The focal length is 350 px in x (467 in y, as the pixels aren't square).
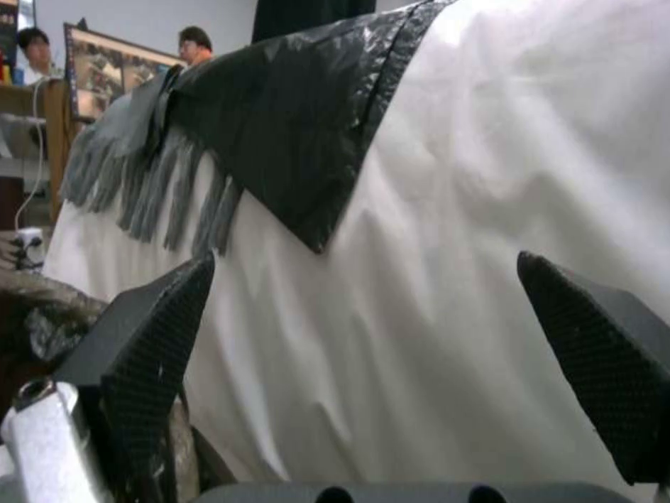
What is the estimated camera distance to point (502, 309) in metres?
0.18

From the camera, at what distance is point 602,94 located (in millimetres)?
170

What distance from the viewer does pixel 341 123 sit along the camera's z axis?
0.25 metres

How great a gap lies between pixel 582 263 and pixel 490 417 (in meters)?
0.07

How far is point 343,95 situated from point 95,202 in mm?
455

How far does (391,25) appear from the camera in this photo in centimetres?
25.4

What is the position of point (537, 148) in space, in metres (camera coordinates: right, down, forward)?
(0.105, -0.040, 0.179)

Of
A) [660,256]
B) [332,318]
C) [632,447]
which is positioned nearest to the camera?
[632,447]

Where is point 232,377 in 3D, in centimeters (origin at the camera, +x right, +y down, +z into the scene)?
(-9.0, 8.3, 30.4)

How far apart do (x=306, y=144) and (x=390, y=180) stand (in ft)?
0.24

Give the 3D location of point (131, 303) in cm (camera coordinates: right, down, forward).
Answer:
(-5.1, 1.0, 8.7)

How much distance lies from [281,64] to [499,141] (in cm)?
18.5

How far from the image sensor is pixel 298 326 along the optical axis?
0.26 m

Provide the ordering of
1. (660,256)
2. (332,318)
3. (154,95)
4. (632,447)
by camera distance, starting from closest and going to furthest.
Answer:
1. (632,447)
2. (660,256)
3. (332,318)
4. (154,95)

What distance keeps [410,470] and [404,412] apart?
28mm

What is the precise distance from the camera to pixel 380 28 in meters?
0.26

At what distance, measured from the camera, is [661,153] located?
0.508 feet

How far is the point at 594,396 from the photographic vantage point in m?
0.09

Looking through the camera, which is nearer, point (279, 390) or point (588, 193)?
point (588, 193)

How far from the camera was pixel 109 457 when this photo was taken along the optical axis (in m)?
0.07

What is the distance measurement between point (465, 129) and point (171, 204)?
31.8cm

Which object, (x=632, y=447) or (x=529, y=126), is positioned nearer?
(x=632, y=447)

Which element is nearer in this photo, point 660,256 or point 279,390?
point 660,256
